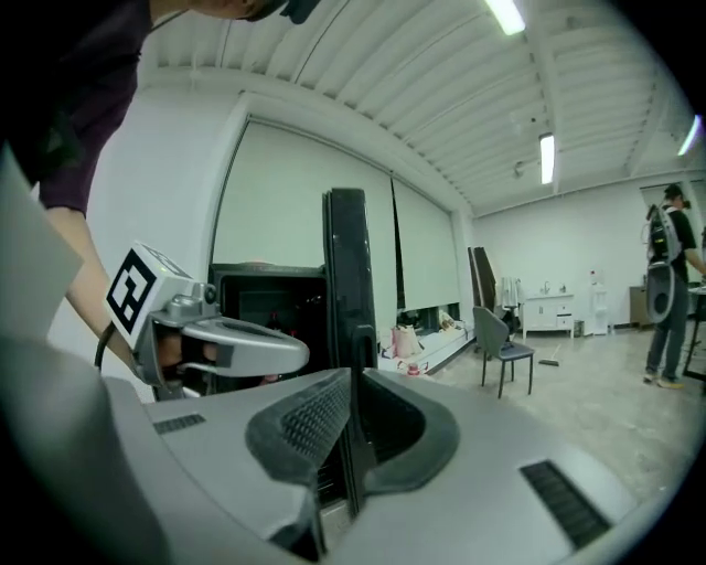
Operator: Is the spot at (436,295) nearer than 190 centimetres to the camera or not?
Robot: No.
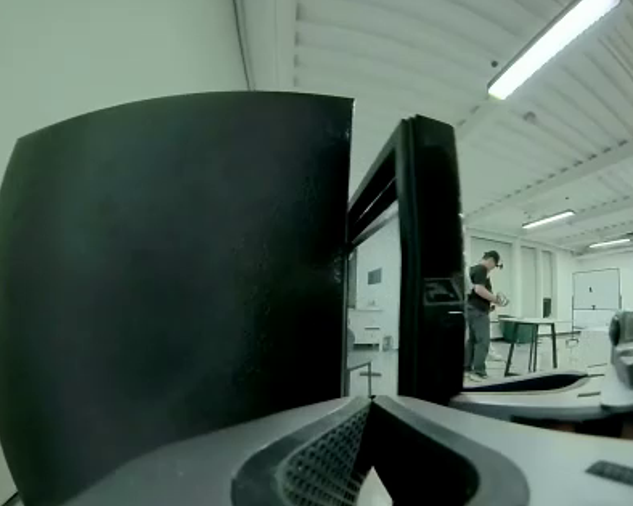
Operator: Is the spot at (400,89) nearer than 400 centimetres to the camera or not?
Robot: Yes.
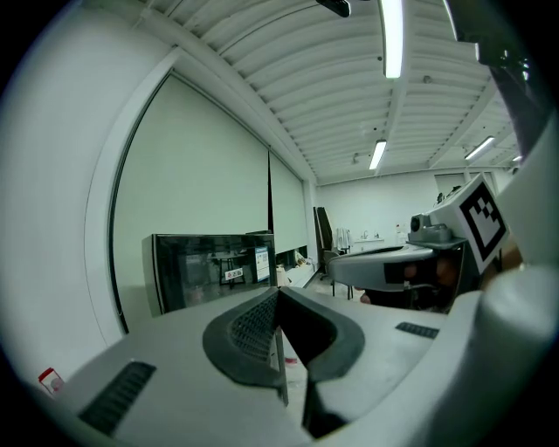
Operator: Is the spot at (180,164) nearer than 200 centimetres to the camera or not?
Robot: Yes.
